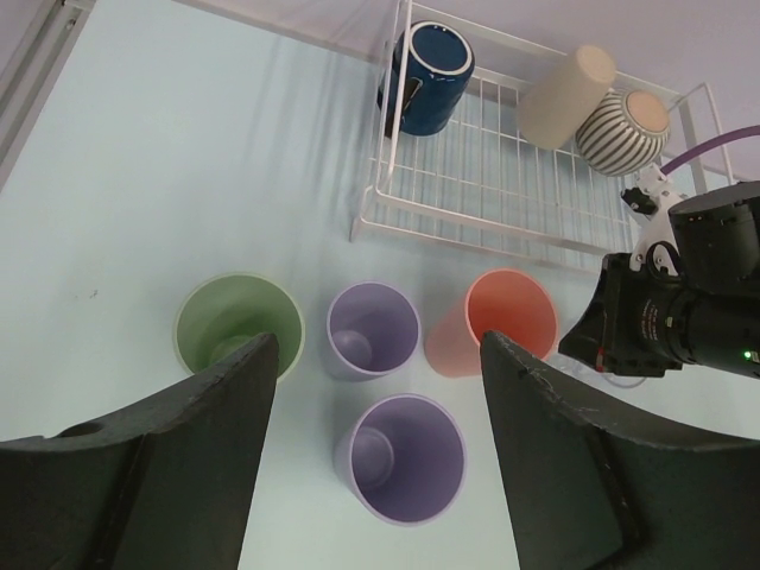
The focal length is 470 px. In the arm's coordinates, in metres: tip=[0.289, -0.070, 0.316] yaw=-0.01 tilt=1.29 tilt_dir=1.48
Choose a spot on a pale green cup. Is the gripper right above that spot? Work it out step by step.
Pale green cup: at (235, 308)
Spot straight below the gripper: (289, 433)
Gap right in the image ≈ -0.057 m
Gap up in the image ≈ 0.091 m
Image right, in the arm's axes = (cos(yaw), sin(yaw)) = (cos(-0.01), sin(-0.01)) = (1.000, -0.010)
Image up, in the arm's axes = (-sin(yaw), cos(yaw)) = (0.010, 1.000)
Move = gap right × image right + gap up × image up = -0.057 × (1.000, -0.010) + 0.091 × (0.010, 1.000) = (-0.056, 0.092) m
Target = tip + move = (0.289, -0.070) + (-0.056, 0.092) = (0.233, 0.022) m
Distance to move = √((-0.056)² + 0.092²) = 0.108 m
Lined up (within 0.02 m)? 0.108 ≥ 0.02, so no
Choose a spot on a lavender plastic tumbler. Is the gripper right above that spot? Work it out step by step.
Lavender plastic tumbler: at (399, 457)
Spot straight below the gripper: (289, 433)
Gap right in the image ≈ 0.100 m
Gap up in the image ≈ -0.020 m
Image right, in the arm's axes = (cos(yaw), sin(yaw)) = (cos(-0.01), sin(-0.01)) = (1.000, -0.010)
Image up, in the arm's axes = (-sin(yaw), cos(yaw)) = (0.010, 1.000)
Move = gap right × image right + gap up × image up = 0.100 × (1.000, -0.010) + (-0.020) × (0.010, 1.000) = (0.100, -0.021) m
Target = tip + move = (0.289, -0.070) + (0.100, -0.021) = (0.389, -0.091) m
Distance to move = √(0.100² + (-0.021)²) = 0.102 m
Lined up (within 0.02 m)? 0.102 ≥ 0.02, so no
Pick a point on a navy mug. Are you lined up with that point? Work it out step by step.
Navy mug: at (442, 59)
Spot straight below the gripper: (289, 433)
Gap right in the image ≈ 0.113 m
Gap up in the image ≈ 0.351 m
Image right, in the arm's axes = (cos(yaw), sin(yaw)) = (cos(-0.01), sin(-0.01)) = (1.000, -0.010)
Image up, in the arm's axes = (-sin(yaw), cos(yaw)) = (0.010, 1.000)
Move = gap right × image right + gap up × image up = 0.113 × (1.000, -0.010) + 0.351 × (0.010, 1.000) = (0.117, 0.350) m
Target = tip + move = (0.289, -0.070) + (0.117, 0.350) = (0.406, 0.280) m
Distance to move = √(0.117² + 0.350²) = 0.369 m
Lined up (within 0.02 m)? 0.369 ≥ 0.02, so no
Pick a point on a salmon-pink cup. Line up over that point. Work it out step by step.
Salmon-pink cup: at (505, 302)
Spot straight below the gripper: (289, 433)
Gap right in the image ≈ 0.184 m
Gap up in the image ≈ 0.115 m
Image right, in the arm's axes = (cos(yaw), sin(yaw)) = (cos(-0.01), sin(-0.01)) = (1.000, -0.010)
Image up, in the arm's axes = (-sin(yaw), cos(yaw)) = (0.010, 1.000)
Move = gap right × image right + gap up × image up = 0.184 × (1.000, -0.010) + 0.115 × (0.010, 1.000) = (0.185, 0.113) m
Target = tip + move = (0.289, -0.070) + (0.185, 0.113) = (0.474, 0.043) m
Distance to move = √(0.185² + 0.113²) = 0.217 m
Lined up already (within 0.02 m)? 0.217 ≥ 0.02, so no
